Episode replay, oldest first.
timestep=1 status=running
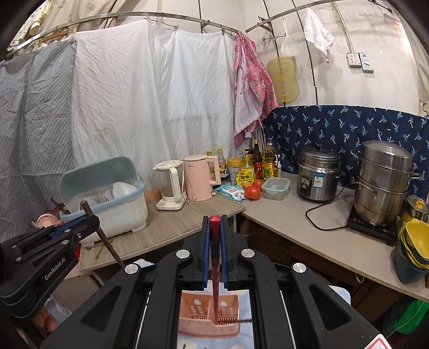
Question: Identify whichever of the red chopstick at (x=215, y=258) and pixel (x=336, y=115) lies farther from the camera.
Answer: pixel (x=336, y=115)

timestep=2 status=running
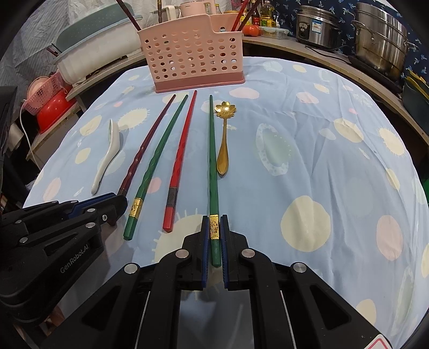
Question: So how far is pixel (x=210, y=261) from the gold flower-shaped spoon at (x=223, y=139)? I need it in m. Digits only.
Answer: 0.127

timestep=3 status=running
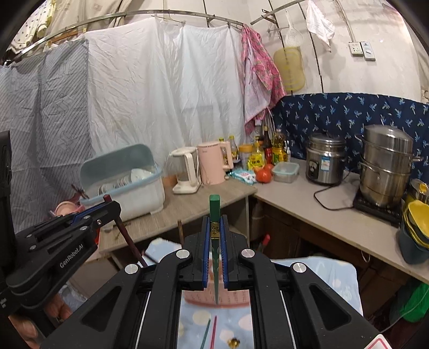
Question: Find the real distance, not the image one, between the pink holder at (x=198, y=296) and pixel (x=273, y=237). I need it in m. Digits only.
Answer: 0.793

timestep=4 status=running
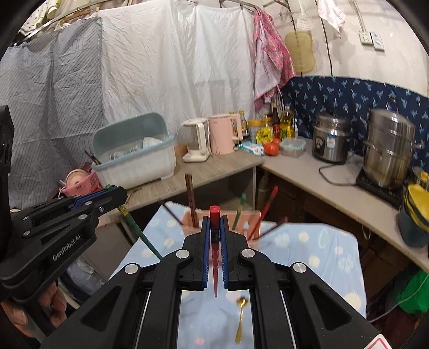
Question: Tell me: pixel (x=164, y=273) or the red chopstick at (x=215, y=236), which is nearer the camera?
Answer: pixel (x=164, y=273)

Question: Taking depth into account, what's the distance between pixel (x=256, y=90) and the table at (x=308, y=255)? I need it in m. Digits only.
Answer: 1.145

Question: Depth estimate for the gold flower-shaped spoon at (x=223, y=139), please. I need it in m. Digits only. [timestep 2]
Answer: 0.182

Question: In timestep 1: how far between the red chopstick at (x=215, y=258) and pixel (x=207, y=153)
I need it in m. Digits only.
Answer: 0.924

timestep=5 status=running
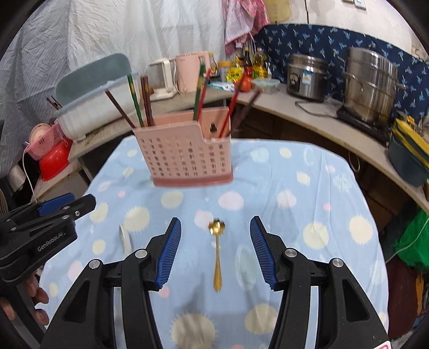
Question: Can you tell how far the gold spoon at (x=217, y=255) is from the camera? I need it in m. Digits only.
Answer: 0.241

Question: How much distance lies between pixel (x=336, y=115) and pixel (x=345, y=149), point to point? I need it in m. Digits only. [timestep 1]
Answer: 0.206

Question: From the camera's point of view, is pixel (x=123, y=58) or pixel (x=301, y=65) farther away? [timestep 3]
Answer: pixel (x=301, y=65)

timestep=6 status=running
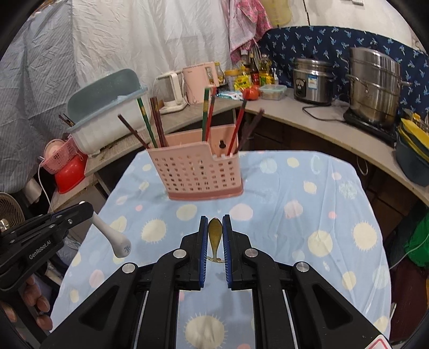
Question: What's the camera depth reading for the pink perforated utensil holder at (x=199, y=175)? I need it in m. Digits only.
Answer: 0.343

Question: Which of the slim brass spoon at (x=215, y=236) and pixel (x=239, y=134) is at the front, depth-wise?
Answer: slim brass spoon at (x=215, y=236)

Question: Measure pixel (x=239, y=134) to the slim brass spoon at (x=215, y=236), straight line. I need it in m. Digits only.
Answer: 0.959

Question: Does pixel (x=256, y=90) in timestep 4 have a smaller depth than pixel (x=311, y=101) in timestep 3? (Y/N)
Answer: N.

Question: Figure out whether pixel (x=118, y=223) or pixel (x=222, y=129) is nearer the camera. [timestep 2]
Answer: pixel (x=118, y=223)

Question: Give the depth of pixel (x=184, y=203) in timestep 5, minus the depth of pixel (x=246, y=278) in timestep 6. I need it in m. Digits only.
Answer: 0.261

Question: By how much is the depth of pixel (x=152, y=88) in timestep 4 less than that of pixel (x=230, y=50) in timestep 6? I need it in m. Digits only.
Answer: 0.166

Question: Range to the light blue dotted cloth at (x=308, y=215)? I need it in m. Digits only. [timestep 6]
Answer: 0.292

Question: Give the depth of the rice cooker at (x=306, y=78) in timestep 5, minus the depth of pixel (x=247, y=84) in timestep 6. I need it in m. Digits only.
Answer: -0.268

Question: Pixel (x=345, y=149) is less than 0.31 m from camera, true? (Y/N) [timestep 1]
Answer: N.

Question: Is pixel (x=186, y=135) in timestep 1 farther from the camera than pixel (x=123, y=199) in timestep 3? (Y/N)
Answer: Y.

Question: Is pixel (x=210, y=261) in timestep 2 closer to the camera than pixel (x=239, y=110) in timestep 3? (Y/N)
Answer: Y.

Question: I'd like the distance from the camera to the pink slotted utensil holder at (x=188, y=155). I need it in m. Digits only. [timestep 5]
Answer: 0.309

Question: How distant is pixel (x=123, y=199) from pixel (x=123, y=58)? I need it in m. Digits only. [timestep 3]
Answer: 0.747

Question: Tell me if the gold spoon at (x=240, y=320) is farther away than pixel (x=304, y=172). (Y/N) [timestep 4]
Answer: N.

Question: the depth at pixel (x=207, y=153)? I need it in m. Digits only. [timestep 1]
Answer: 1.013

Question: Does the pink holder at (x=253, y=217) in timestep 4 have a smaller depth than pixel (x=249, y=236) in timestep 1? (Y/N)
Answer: Y.

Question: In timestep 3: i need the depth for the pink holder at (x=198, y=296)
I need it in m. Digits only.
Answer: 0.341

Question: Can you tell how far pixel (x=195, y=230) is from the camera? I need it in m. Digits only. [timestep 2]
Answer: 0.126

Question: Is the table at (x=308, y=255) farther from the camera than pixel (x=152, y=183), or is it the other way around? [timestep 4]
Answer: pixel (x=152, y=183)

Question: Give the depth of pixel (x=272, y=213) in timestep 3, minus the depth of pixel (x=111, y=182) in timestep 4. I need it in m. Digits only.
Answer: 0.311

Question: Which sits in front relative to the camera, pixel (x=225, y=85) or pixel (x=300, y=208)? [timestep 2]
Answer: pixel (x=300, y=208)

